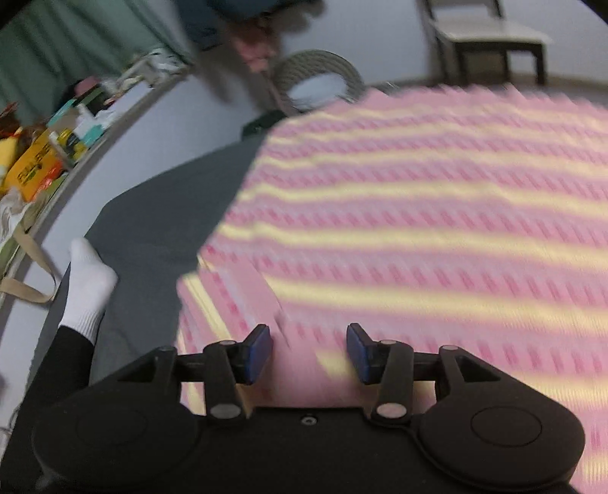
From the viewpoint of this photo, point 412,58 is 103.5 centimeters away.
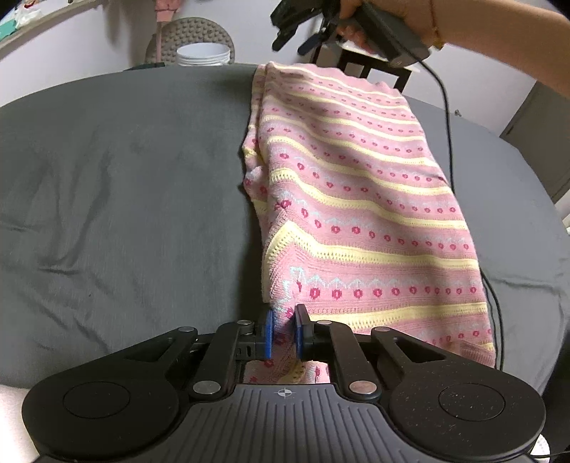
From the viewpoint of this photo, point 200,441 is 4.3 centimeters away.
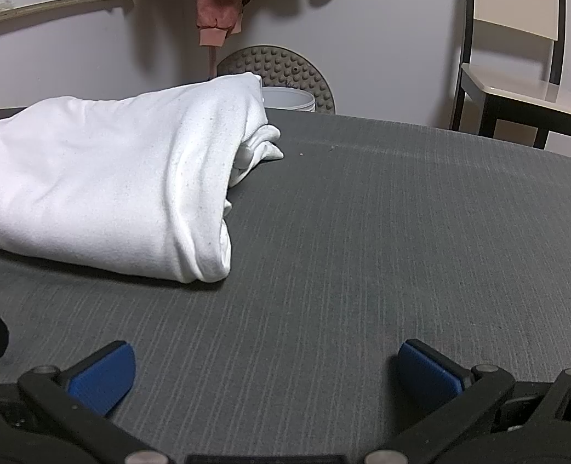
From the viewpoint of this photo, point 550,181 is 25.6 centimeters away.
